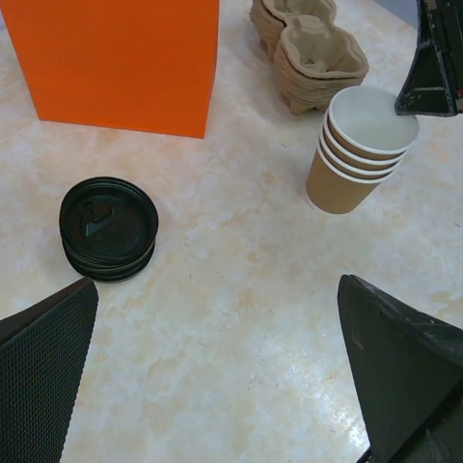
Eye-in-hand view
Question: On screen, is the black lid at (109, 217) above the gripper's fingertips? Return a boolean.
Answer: True.

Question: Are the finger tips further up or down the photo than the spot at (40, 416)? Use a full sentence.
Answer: In the photo, the finger tips appear further up.

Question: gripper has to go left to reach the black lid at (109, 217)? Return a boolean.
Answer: True

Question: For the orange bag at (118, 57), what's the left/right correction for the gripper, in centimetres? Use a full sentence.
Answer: Measured left/right from the fingertips, the orange bag at (118, 57) sits 10.4 centimeters left.

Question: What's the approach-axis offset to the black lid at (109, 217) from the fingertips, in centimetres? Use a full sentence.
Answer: The remaining forward travel before the fingers are even with the black lid at (109, 217) is 19.4 centimeters.

